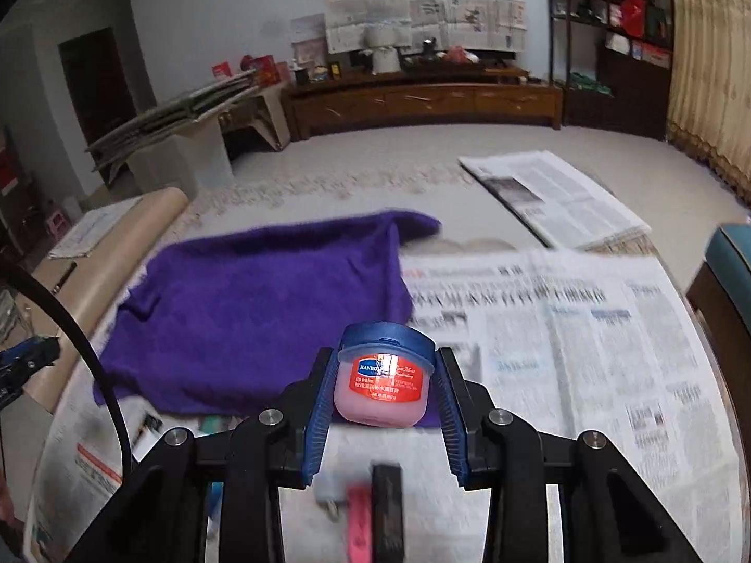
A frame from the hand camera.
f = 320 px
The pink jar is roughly 3.3 centimeters across.
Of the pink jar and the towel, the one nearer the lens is the pink jar.
